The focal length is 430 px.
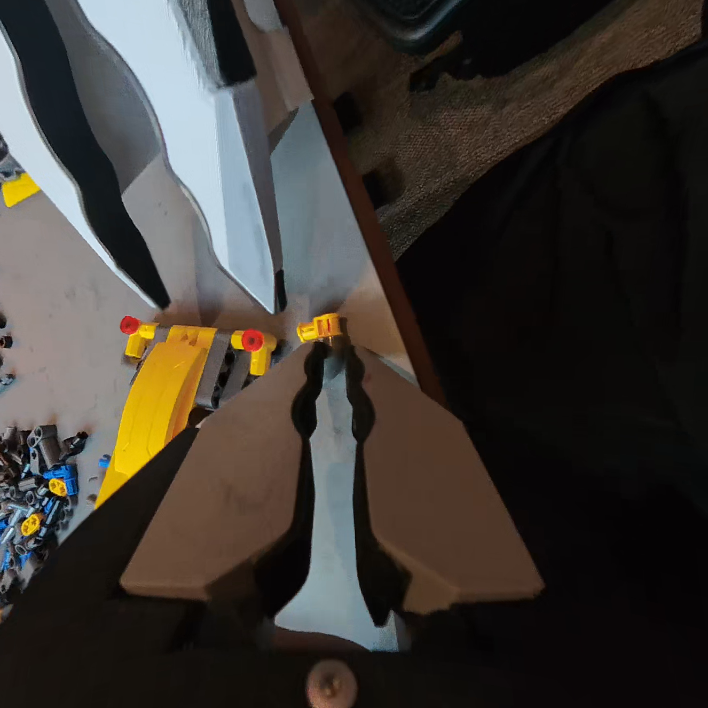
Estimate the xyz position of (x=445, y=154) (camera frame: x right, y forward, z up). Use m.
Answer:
(0.169, 0.861, 0.370)

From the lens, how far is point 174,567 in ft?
0.21

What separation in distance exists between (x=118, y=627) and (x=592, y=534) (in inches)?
10.79

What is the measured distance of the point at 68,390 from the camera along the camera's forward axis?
0.22m

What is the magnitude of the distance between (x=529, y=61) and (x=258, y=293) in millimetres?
894

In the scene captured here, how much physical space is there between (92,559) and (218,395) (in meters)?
0.09

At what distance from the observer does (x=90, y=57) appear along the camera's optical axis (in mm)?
135

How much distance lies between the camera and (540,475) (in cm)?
24.2

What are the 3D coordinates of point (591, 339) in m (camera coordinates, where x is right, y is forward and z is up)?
(0.103, 0.194, 0.004)

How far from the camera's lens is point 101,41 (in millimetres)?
99

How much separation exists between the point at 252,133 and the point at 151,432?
0.331 ft

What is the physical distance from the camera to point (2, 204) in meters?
0.26

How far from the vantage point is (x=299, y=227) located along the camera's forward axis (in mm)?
170

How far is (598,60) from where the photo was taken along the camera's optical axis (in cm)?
76.5

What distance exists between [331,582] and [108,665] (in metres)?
0.11

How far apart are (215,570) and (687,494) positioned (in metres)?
0.24

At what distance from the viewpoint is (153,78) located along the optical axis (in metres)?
0.10

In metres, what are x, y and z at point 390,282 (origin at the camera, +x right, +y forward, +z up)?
(0.012, 0.159, 0.025)
